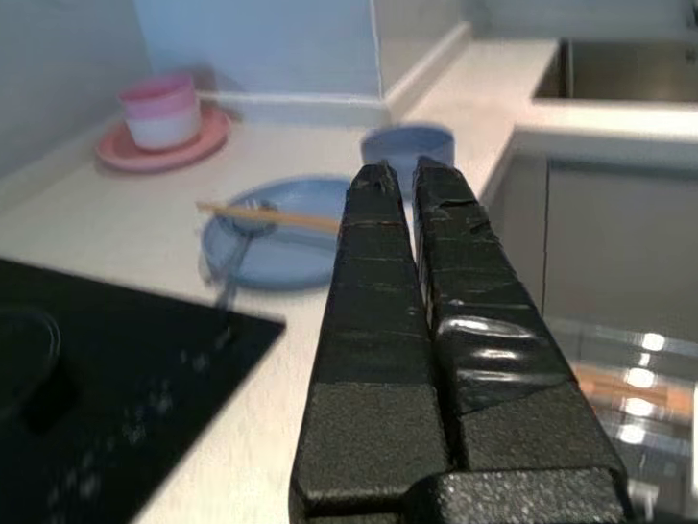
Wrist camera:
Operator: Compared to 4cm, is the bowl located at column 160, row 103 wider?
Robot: Yes.
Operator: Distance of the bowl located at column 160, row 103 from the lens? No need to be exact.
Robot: About 84cm.
